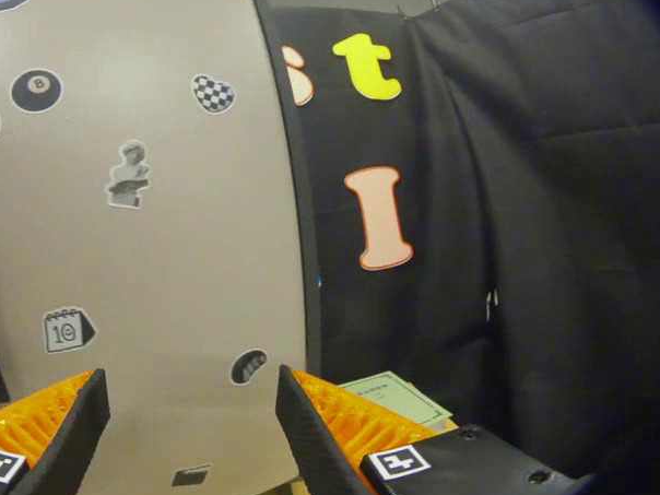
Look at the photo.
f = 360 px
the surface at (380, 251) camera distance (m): 0.893
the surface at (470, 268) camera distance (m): 0.897
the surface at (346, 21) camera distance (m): 0.867
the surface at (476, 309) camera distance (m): 0.904
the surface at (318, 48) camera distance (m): 0.842
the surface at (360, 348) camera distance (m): 0.894
